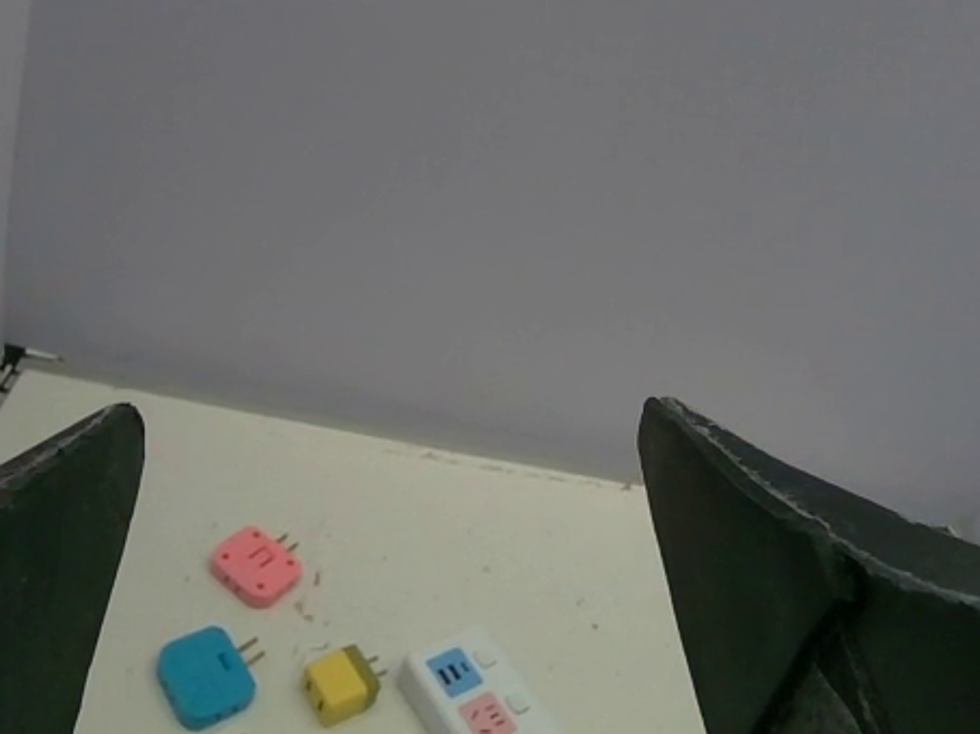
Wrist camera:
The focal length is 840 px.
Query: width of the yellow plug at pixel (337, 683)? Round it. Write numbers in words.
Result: two inches
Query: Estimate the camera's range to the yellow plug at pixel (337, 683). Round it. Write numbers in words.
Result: twenty-four inches
